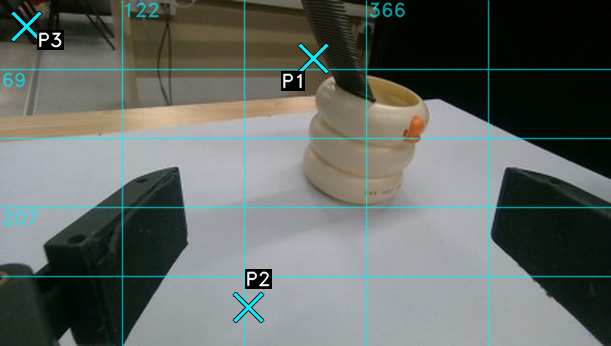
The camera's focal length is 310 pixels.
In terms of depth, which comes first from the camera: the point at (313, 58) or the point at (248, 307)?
the point at (248, 307)

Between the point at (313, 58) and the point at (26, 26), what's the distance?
105.9 inches

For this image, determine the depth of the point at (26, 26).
105.9 inches

